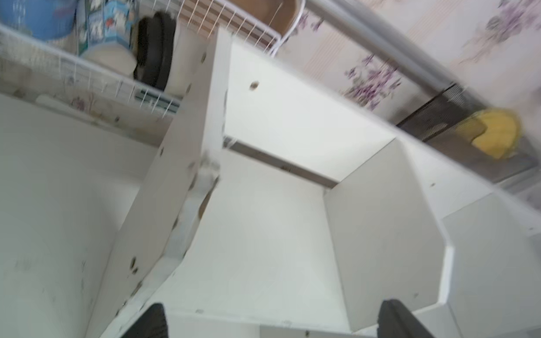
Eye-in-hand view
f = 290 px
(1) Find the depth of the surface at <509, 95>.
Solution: 23.2in
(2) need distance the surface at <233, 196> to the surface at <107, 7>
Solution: 7.7in
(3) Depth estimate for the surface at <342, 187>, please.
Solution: 13.0in
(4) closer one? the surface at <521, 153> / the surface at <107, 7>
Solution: the surface at <107, 7>
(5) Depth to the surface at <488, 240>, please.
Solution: 14.1in
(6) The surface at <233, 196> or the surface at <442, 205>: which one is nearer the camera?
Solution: the surface at <233, 196>
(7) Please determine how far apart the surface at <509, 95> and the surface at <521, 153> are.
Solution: 4.5in
